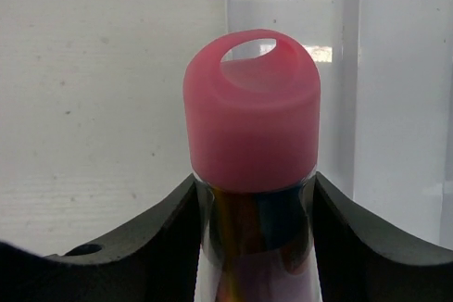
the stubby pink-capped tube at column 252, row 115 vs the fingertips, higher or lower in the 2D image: Higher.
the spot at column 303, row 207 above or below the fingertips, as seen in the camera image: Below.
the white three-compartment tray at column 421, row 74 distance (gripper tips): 15.7cm.
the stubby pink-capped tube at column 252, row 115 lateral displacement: Left by 0.1cm.
